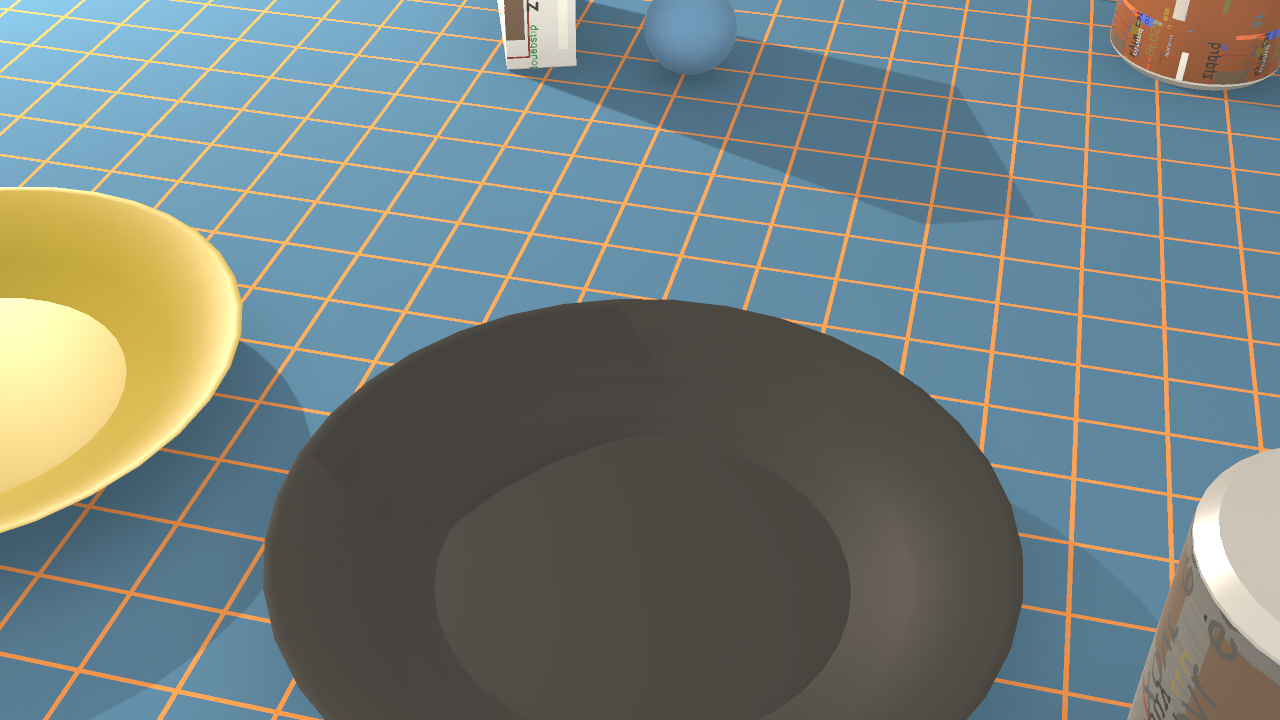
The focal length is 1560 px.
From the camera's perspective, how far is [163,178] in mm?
607

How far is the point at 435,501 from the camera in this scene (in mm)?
459

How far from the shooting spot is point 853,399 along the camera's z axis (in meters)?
0.479

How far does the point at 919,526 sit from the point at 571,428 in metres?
0.113

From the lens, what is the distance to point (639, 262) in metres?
0.567

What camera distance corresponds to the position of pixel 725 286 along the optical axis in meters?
0.556

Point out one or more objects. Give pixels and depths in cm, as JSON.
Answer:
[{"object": "ball", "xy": [690, 33], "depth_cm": 64.9}]

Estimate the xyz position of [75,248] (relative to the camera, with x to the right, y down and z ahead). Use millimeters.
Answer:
(-198, -39, 546)

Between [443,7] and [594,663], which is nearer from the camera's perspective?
[594,663]

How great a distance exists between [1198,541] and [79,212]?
0.403m

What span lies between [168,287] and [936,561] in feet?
0.892

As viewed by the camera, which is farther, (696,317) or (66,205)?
(66,205)

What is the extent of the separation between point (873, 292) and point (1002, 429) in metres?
0.080

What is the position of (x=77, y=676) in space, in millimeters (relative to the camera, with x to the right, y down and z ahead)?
(-150, 84, 415)

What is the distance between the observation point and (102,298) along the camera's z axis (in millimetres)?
534

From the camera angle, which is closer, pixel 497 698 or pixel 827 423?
pixel 497 698

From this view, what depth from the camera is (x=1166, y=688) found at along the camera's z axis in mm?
324

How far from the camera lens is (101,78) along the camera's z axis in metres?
0.668
